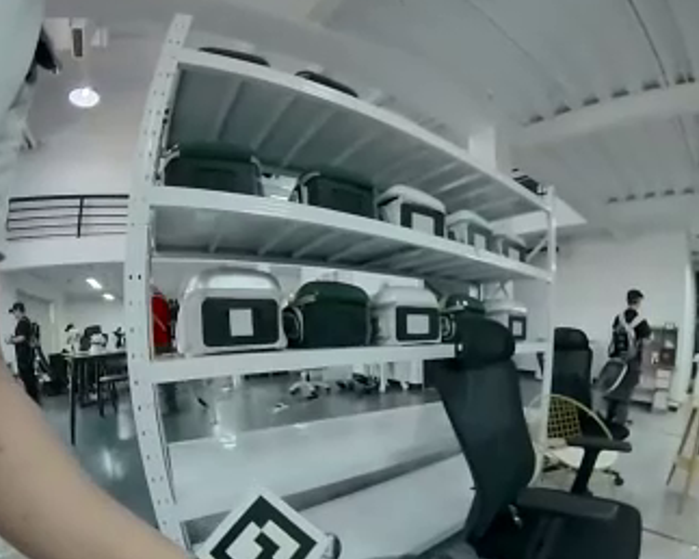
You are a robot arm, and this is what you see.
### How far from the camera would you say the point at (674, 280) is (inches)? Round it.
132 in.

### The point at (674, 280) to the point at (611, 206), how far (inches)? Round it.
58 in.

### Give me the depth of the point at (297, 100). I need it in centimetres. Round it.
113 cm.

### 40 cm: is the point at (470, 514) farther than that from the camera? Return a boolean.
True

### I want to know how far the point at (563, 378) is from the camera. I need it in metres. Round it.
1.99 m.

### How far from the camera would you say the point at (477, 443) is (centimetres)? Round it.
83 cm.

